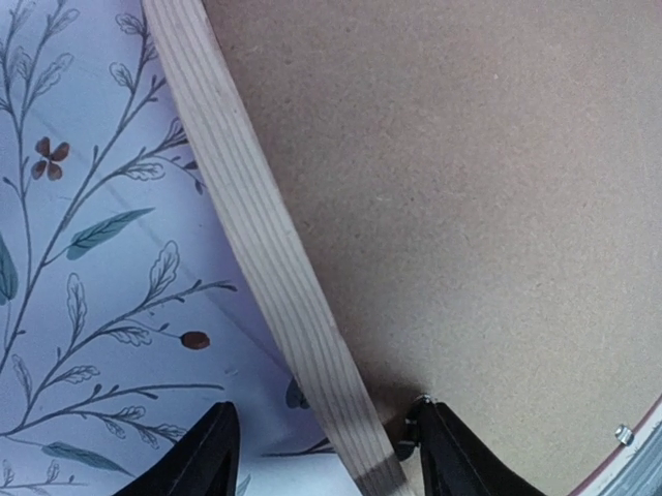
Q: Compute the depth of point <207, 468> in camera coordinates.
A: About 6.9 cm
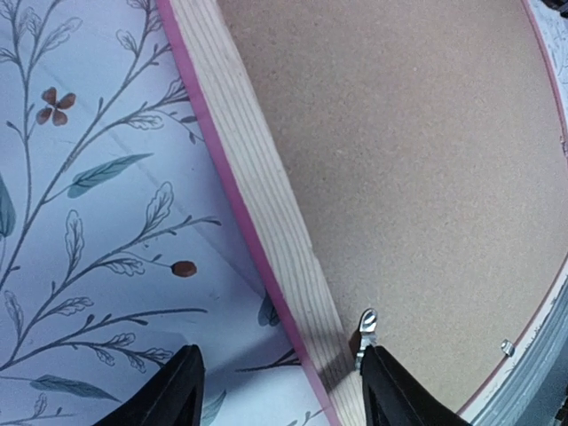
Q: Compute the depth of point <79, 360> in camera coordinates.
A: About 7.9 cm
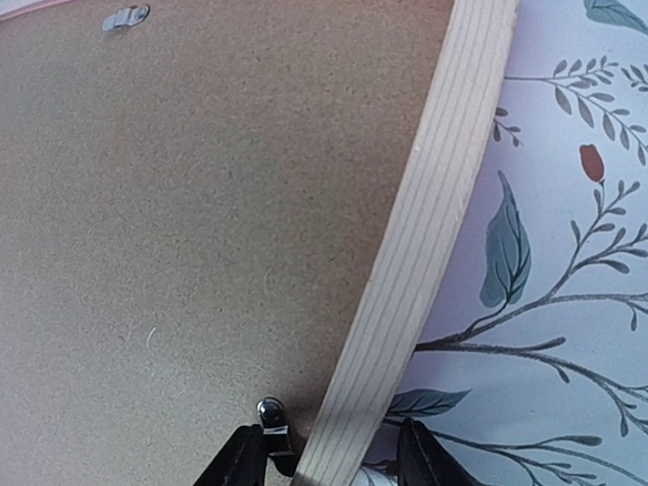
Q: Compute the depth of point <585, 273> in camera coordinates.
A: About 7.9 cm
